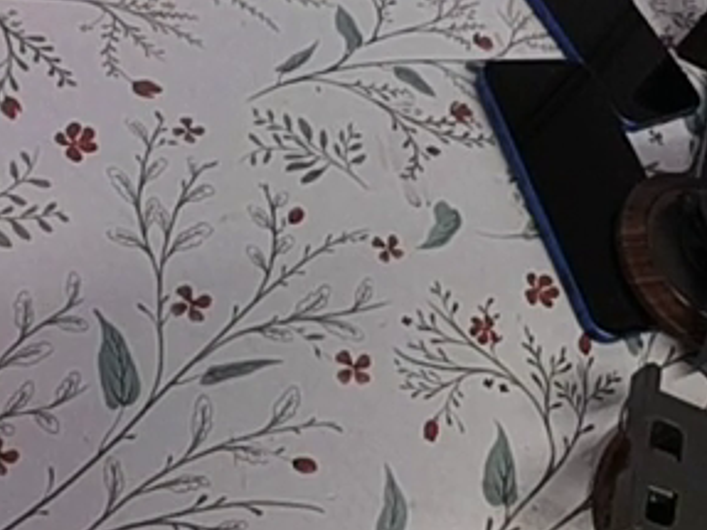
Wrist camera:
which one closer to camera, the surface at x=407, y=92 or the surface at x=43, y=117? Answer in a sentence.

The nearer one is the surface at x=43, y=117.

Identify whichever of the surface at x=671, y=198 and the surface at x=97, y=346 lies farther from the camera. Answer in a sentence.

The surface at x=671, y=198 is more distant.

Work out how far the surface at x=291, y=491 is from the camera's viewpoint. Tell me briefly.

Approximately 27.4 centimetres.

